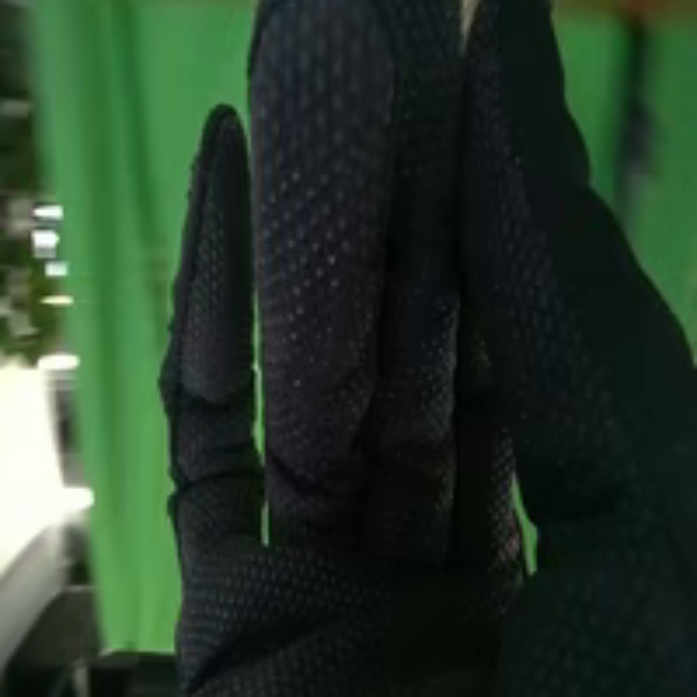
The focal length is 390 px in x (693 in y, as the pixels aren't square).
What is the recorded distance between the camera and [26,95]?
85.64 inches

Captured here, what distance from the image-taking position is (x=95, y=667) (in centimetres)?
235.1

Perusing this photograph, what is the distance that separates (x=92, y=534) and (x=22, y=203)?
5.639 ft

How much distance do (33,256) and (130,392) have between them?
172.1cm

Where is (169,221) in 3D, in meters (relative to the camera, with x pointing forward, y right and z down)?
(1.141, -0.531, -0.211)

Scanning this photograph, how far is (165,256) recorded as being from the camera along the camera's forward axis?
45.25 inches

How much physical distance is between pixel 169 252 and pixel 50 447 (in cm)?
266.6

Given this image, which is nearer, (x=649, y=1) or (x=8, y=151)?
(x=649, y=1)

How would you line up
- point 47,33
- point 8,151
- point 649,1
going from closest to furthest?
1. point 649,1
2. point 47,33
3. point 8,151

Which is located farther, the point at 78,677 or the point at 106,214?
the point at 78,677

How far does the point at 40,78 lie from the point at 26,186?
5.349ft

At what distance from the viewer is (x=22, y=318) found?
7.643ft

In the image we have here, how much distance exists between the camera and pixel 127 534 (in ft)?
4.133

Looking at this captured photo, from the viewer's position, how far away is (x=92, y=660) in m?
2.346

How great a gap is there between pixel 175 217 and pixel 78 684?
81.24 inches

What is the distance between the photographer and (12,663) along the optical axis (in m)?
2.667

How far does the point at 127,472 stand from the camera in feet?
4.043

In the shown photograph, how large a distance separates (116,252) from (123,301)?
8.3 centimetres

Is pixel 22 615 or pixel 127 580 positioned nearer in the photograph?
pixel 127 580

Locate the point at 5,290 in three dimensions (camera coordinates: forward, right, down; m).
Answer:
(2.267, -2.047, -0.193)

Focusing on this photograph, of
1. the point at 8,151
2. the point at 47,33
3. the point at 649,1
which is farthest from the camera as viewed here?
the point at 8,151

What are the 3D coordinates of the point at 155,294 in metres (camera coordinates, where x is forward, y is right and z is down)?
(1.155, -0.578, -0.091)

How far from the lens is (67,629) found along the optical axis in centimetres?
283.6
